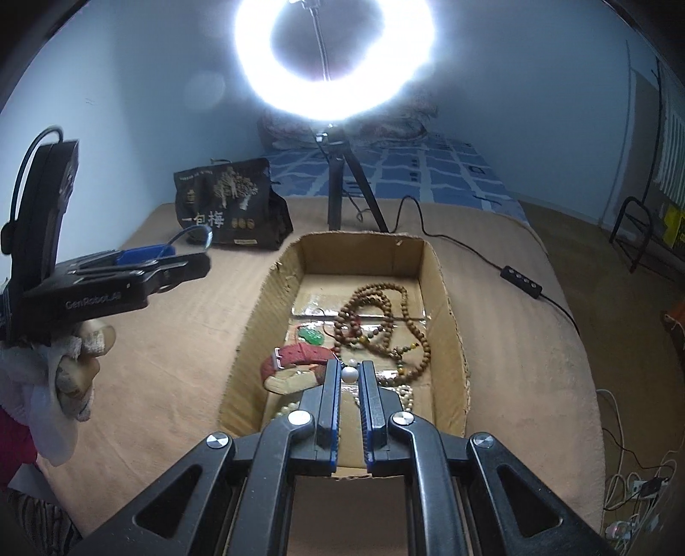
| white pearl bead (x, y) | (350, 375) |
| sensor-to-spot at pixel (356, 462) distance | 0.185 meters. |
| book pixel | Not in frame. |
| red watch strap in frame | 1. |
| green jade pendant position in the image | (311, 336) |
